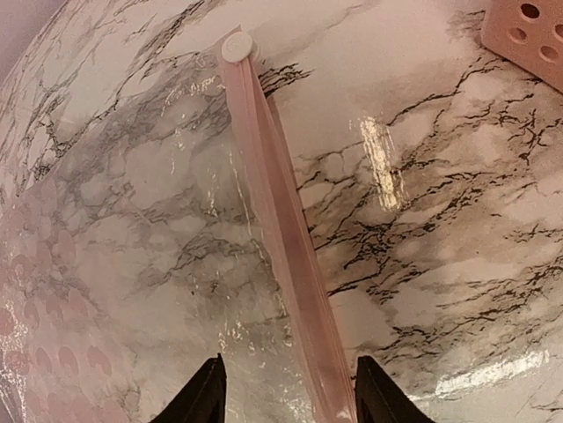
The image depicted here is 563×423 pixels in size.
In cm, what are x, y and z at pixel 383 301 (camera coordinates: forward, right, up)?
(11.5, 4.0, -3.5)

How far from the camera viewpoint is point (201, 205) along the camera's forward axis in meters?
0.148

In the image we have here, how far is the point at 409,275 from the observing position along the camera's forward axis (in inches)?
4.41

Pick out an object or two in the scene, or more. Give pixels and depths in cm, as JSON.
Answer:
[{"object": "zip-top bag", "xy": [132, 264], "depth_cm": 16.4}, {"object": "tabletop", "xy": [457, 229], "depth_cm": 10.6}, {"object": "zipper", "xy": [273, 194], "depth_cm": 13.1}]

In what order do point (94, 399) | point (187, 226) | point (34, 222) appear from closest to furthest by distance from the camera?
point (187, 226)
point (94, 399)
point (34, 222)

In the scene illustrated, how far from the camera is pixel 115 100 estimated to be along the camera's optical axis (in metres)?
0.182

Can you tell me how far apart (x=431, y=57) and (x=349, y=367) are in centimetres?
14.4

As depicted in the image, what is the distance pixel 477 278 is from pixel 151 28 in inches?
10.05

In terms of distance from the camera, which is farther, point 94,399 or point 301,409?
point 94,399

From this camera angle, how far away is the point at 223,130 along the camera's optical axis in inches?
5.74

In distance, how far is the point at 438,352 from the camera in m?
0.105

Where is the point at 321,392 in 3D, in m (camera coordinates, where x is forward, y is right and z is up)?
(0.121, 0.016, -0.081)

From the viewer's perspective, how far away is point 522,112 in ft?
0.317

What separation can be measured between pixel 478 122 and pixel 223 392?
14.5 centimetres

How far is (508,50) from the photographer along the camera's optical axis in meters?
0.090

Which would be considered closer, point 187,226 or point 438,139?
point 438,139

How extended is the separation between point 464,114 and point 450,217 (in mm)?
45

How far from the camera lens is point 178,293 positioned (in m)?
0.150
